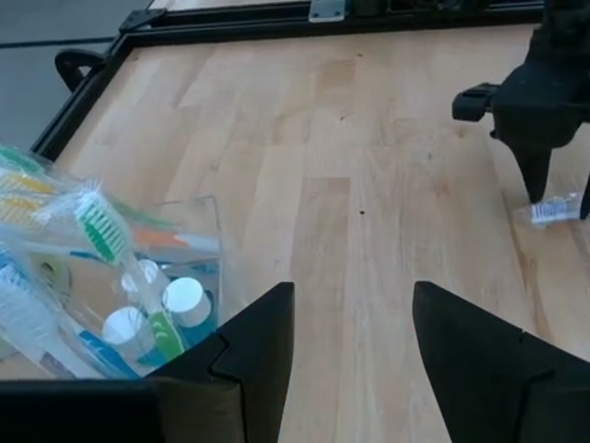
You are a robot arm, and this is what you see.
The spot at (197, 249) is at a depth of two hundred sixty-nine millimetres.
From the camera's viewpoint, the farther of the spot at (4, 83) and the spot at (476, 171) is the spot at (4, 83).
The depth of the spot at (230, 80) exceeds that of the spot at (377, 228) by one hundred eighty-two millimetres.
